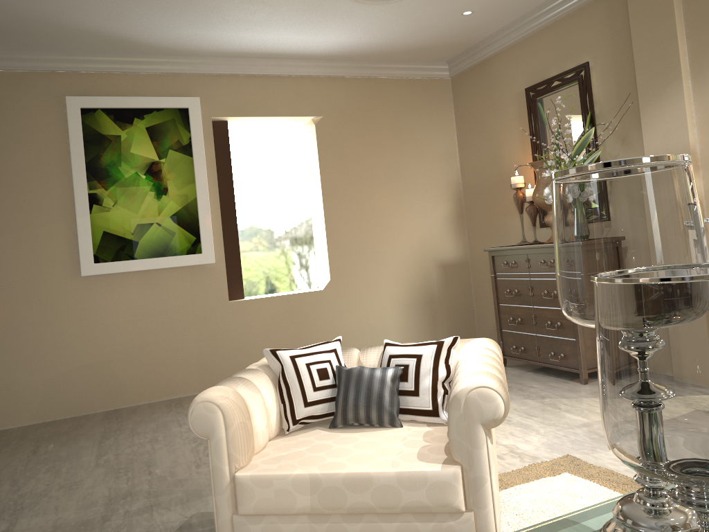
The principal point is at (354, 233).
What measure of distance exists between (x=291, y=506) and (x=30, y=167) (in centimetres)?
326

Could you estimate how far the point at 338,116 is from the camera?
481 centimetres

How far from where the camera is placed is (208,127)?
14.5 feet

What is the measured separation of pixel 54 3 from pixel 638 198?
332 centimetres

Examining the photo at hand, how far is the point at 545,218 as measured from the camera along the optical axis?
12.9 feet

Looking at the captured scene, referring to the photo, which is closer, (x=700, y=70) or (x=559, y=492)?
(x=559, y=492)

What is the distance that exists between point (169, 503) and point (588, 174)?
2.03 metres

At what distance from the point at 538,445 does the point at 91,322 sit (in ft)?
9.55

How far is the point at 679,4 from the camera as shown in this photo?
3204 millimetres

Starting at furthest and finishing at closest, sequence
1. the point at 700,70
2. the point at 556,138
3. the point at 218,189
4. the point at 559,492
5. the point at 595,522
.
1. the point at 218,189
2. the point at 595,522
3. the point at 556,138
4. the point at 700,70
5. the point at 559,492

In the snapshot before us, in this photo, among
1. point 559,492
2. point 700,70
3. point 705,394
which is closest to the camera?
point 705,394

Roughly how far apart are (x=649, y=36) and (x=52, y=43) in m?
3.55

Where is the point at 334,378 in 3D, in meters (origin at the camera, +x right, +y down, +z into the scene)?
(-0.06, 0.46, 1.93)

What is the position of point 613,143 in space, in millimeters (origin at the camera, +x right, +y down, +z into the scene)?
(1560, -539, 3699)

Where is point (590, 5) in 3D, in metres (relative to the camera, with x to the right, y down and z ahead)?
(1.45, -1.40, 3.77)

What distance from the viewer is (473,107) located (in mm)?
4972

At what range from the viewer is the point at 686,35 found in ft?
10.5

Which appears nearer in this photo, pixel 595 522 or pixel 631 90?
pixel 631 90

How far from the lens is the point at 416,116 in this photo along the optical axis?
16.7ft

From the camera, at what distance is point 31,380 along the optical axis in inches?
152

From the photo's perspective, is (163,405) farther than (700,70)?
Yes

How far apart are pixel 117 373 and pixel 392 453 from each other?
9.85ft

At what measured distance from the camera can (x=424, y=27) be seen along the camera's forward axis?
426 cm
